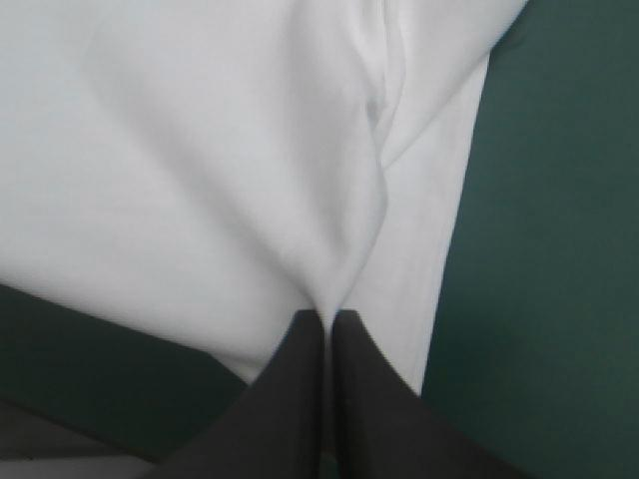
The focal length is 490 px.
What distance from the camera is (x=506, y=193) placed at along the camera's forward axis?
18.7cm

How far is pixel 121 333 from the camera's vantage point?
0.661 ft

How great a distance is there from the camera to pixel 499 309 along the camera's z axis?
18.3cm

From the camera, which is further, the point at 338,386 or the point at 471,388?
the point at 471,388

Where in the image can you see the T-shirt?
[221, 161]

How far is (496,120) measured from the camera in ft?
0.63

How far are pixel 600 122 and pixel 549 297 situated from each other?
2.69 inches

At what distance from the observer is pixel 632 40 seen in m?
0.19

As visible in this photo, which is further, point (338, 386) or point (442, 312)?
point (442, 312)

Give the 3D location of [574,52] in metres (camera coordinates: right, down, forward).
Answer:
(0.098, -0.063, 0.190)

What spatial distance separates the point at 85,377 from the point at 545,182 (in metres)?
0.20

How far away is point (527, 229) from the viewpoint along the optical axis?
18.5 cm

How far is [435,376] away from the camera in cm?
18.3

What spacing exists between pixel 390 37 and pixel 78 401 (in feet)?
0.61

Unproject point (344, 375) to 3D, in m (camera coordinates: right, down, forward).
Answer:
(0.005, 0.029, 0.089)

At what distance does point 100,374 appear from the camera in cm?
20.1

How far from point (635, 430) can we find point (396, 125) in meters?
0.14
